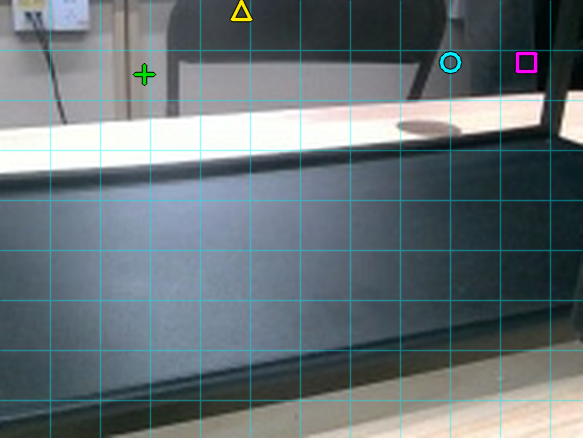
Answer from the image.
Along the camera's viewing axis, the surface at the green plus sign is 1.6 m out.
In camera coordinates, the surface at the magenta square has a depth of 1.6 m.
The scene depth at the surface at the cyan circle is 1.8 m.
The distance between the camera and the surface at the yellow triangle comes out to 1.0 m.
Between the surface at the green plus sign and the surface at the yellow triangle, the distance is 0.6 m.
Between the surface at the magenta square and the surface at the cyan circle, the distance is 0.3 m.
